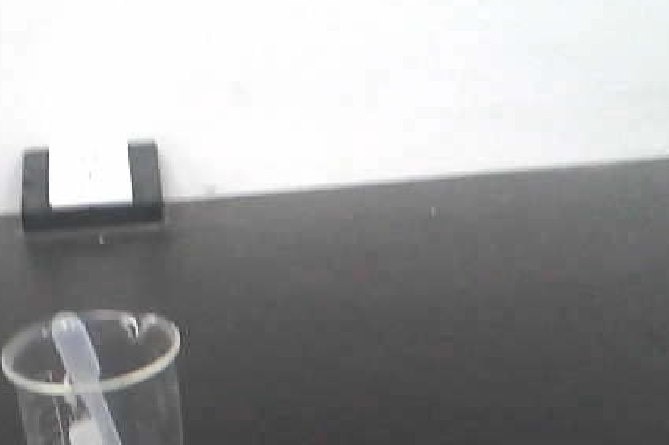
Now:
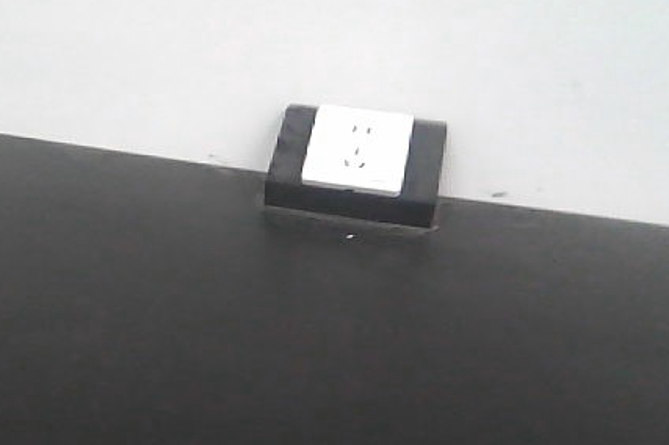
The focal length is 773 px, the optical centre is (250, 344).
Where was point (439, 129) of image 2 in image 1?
[150, 146]
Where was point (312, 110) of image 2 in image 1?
[44, 151]
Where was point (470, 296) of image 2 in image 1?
[201, 257]
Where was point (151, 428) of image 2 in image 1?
out of view
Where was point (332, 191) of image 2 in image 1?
[78, 212]
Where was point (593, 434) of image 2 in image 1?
[294, 314]
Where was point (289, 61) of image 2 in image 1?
[13, 117]
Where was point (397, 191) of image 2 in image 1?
[129, 200]
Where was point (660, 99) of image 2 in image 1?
[301, 93]
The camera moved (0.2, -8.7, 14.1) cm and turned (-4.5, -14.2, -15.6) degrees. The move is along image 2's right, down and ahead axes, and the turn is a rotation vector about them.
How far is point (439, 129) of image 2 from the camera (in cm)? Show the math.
Match in image 1: (150, 146)
Lens distortion: small
Without the rotation = (150, 146) rotated by (4.5, 14.2, 15.6) degrees = (408, 85)
Disparity in y = 85 - 129 = -44 px
Pixels from centre = 85 - 344 = -259 px
Depth = (focal length * move down - pixels from centre * move ahead) / disparity = (773 * (-8.7) - (-259) * 14.1) / (-44) = (-6725.1 - (-3651.9)) / (-44) = -3073.2 / (-44) = 69.8 cm
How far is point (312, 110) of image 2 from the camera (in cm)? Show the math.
Match in image 1: (44, 151)
Lens distortion: small
Without the rotation = (44, 151) rotated by (4.5, 14.2, 15.6) degrees = (302, 69)
Disparity in y = 69 - 110 = -41 px
Pixels from centre = 69 - 344 = -275 px
Depth = (focal length * move down - pixels from centre * move ahead) / disparity = (773 * (-8.7) - (-275) * 14.1) / (-41) = (-6725.1 - (-3877.5)) / (-41) = -2847.6 / (-41) = 69.5 cm
